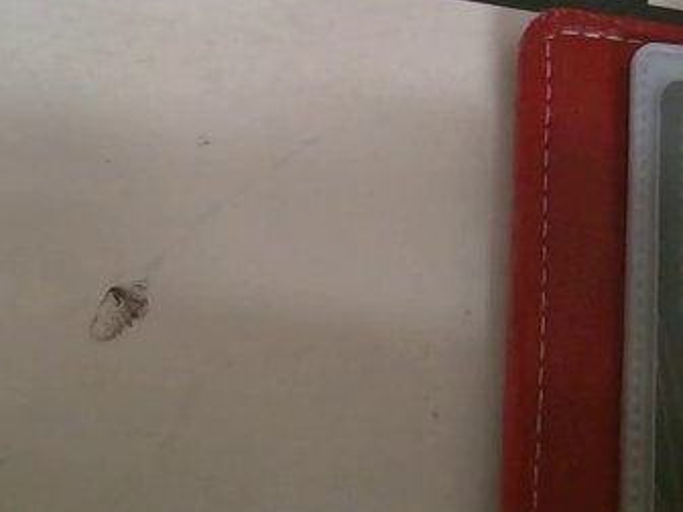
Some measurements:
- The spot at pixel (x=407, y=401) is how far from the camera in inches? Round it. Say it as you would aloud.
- Four inches.
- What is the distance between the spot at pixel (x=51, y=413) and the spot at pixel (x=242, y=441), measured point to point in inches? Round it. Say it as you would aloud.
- One inch.
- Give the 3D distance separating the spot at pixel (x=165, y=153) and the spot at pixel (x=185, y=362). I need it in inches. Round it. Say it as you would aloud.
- One inch.
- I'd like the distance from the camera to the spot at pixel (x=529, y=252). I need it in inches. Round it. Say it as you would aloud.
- Four inches.
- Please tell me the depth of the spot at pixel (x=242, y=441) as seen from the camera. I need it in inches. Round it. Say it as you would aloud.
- Four inches.
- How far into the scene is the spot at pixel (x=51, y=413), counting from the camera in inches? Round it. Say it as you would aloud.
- Four inches.
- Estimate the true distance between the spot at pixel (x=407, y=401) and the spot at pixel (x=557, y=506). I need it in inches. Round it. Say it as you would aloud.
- One inch.
